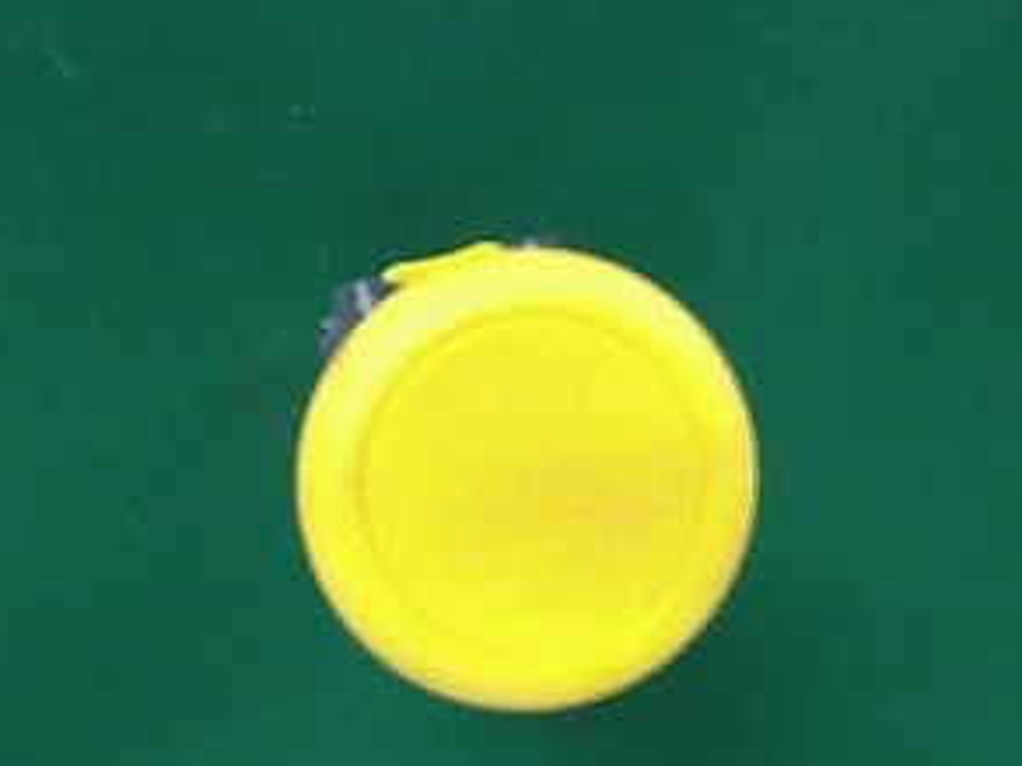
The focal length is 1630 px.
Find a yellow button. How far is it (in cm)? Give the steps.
Pixel: (530, 456)
Opposite edges: (299, 477), (757, 477)
Apparent size = 757 - 299 = 458 px
Real size ≈ 4.5 cm
Distance from the camera = focal length × real size / apparent size = 1630 × 4.5 / 458 = 16.0 cm
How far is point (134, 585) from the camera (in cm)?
20.5
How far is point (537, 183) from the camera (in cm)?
20.0
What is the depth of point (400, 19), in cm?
19.7
